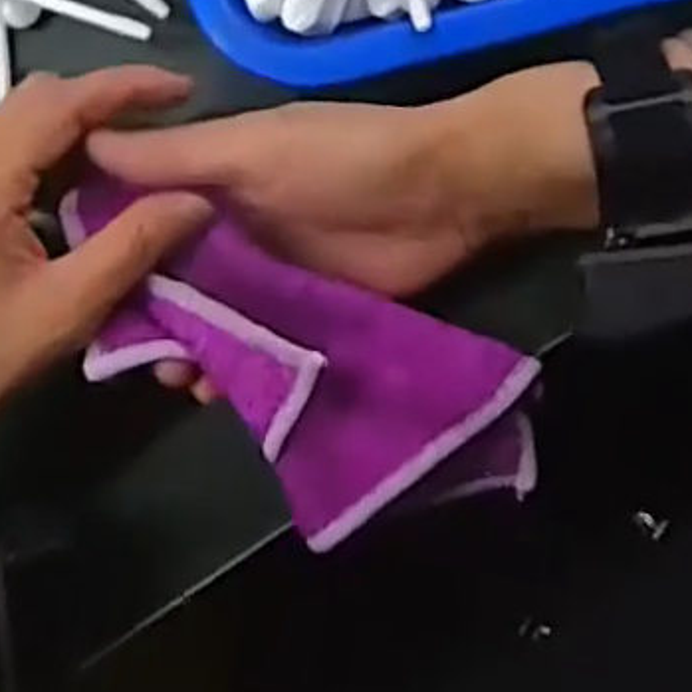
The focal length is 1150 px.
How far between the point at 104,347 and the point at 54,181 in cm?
5.7

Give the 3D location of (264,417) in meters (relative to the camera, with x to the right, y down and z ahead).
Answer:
(-0.026, 0.023, 0.372)

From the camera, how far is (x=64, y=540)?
1.263ft

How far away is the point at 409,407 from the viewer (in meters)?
0.39

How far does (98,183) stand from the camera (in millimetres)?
379

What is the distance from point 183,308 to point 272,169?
55 mm

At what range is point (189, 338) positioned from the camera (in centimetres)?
36.9

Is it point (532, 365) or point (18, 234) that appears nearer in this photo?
point (18, 234)

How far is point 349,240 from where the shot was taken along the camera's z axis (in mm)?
384

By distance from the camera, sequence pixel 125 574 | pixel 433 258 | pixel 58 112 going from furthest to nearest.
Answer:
pixel 125 574 > pixel 433 258 > pixel 58 112

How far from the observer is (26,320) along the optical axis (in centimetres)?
35.1

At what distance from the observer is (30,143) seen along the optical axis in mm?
344

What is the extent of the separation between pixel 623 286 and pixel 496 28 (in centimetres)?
9.2

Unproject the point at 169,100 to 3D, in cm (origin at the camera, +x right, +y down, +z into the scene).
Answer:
(-5.8, -8.0, 36.8)

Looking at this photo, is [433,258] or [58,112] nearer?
[58,112]

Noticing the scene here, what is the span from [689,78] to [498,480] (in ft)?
0.50

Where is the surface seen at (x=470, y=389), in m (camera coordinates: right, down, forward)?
(0.041, 0.014, 0.389)

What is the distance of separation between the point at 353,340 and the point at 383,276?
2.4 cm

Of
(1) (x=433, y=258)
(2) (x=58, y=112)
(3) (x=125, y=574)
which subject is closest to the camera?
(2) (x=58, y=112)

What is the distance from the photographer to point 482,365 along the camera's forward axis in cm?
38.8

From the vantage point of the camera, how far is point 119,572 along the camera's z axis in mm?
424

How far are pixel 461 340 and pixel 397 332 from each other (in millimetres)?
21

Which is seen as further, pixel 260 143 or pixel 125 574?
pixel 125 574
